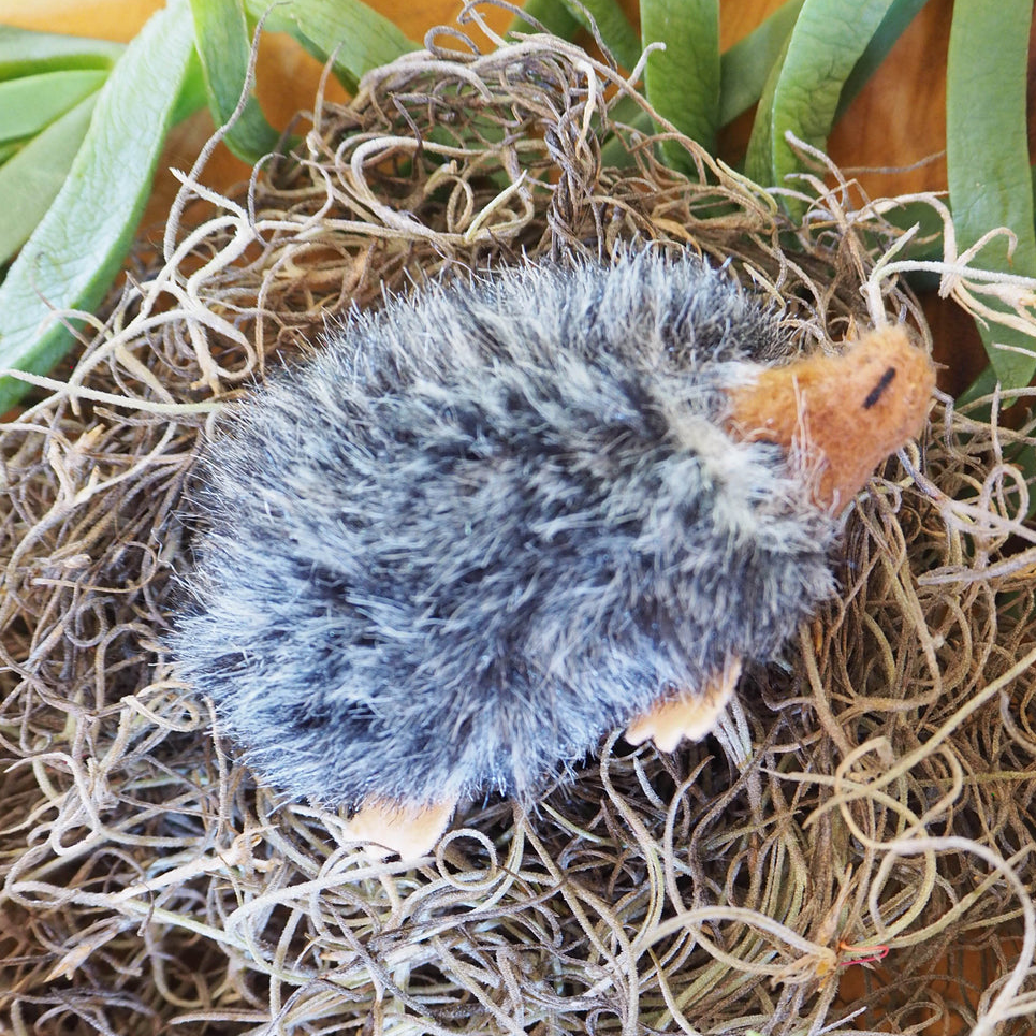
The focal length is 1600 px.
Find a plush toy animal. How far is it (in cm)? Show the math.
Location: (521, 529)
Edges: (197, 684), (913, 345)
Apparent size = √((913 − 197)² + (684 − 345)²) = 792 px
Real size ≈ 10.2 cm
Distance = focal length × real size / apparent size = 1600 × 10.2 / 792 = 20.6 cm
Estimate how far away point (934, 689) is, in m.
0.222
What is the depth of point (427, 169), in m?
0.250
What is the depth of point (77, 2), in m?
0.253
